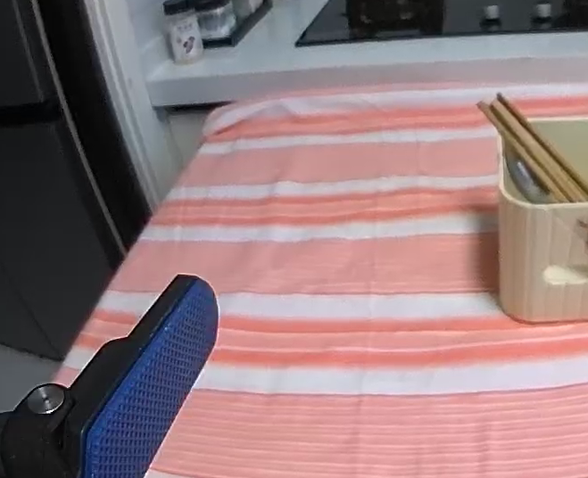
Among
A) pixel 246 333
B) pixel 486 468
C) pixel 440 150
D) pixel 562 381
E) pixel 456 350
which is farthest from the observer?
pixel 440 150

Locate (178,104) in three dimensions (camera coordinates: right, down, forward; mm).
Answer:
(-200, -215, 898)

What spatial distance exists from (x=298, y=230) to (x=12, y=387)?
1378 millimetres

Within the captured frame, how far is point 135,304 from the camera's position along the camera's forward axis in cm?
54.5

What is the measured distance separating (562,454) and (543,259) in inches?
5.71

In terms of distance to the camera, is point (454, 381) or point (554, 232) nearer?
point (554, 232)

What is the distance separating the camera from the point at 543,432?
1.126ft

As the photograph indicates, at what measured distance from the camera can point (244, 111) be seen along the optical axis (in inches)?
31.96

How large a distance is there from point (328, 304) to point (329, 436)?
0.445ft

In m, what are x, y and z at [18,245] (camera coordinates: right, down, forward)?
(-0.668, 0.048, 1.211)

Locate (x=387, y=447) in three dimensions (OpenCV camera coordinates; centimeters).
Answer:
(5.8, 15.0, 37.1)

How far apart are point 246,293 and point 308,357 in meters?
0.100

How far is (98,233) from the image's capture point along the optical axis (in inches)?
42.31

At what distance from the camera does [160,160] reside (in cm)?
94.9

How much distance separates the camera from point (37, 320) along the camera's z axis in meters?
1.424

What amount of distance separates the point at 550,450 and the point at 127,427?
1.093 feet

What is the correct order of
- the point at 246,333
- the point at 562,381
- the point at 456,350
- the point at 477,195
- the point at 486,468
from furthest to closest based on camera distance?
the point at 477,195, the point at 246,333, the point at 456,350, the point at 562,381, the point at 486,468

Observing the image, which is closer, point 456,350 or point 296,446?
point 296,446

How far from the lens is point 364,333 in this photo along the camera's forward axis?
45.8 cm

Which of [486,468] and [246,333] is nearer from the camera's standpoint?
[486,468]

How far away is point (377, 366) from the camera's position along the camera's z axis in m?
0.430

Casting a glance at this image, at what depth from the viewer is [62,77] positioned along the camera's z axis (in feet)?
2.806

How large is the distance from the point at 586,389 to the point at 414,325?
0.151m
